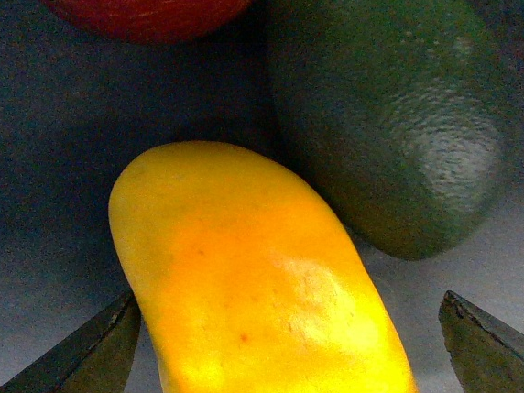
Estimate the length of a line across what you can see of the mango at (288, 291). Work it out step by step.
True size ≈ 5.1 cm
Opposite edges: (150, 336), (364, 267)
Size in the image = √((364 − 150)² + (336 − 267)²) = 225 px
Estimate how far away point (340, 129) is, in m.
0.086
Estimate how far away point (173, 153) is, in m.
0.092
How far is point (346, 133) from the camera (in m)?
0.085
